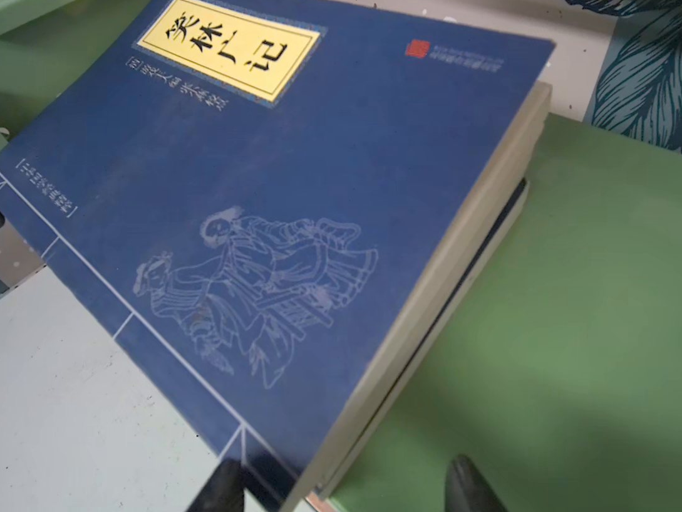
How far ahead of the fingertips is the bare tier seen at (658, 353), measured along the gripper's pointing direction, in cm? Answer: 4.5 cm
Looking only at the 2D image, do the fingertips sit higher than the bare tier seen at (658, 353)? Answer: no
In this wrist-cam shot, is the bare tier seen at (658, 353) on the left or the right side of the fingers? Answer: right
